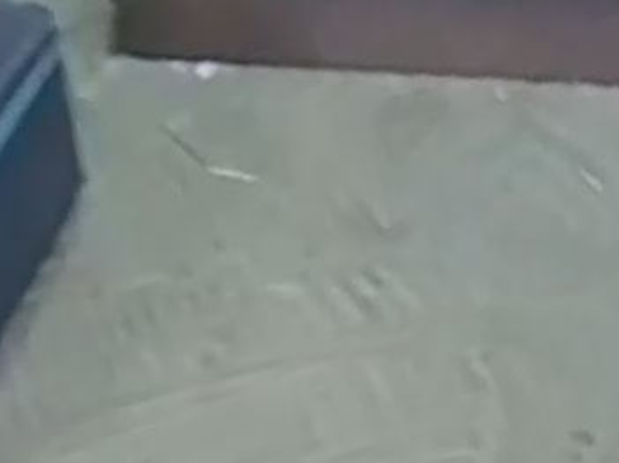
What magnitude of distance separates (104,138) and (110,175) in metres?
0.016

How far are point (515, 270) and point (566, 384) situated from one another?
0.038m

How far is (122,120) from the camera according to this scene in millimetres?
406

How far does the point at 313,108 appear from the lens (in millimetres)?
411

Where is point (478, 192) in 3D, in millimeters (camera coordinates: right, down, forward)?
(49, -11, 387)

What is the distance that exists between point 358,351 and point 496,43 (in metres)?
0.122

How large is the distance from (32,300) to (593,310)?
0.488 ft

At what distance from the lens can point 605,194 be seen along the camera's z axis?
0.387 metres

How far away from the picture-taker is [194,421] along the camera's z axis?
0.339 m

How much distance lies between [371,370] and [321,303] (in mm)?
25

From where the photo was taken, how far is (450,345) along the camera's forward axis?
352 mm

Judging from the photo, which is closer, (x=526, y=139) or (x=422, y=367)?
(x=422, y=367)

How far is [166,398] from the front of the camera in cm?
34.4

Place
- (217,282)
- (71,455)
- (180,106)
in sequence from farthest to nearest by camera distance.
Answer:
(180,106) → (217,282) → (71,455)

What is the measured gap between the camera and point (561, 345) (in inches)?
13.91

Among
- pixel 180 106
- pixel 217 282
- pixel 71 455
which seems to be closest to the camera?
pixel 71 455

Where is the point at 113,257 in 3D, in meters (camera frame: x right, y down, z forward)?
(-0.052, 0.007, 0.370)

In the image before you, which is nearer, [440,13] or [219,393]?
[219,393]

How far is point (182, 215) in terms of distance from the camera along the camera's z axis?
0.382m

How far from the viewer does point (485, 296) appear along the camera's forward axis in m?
0.363

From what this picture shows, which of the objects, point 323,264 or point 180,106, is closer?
point 323,264

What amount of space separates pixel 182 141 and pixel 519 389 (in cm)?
12.6

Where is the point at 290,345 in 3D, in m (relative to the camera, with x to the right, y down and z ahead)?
(-0.005, 0.030, 0.353)
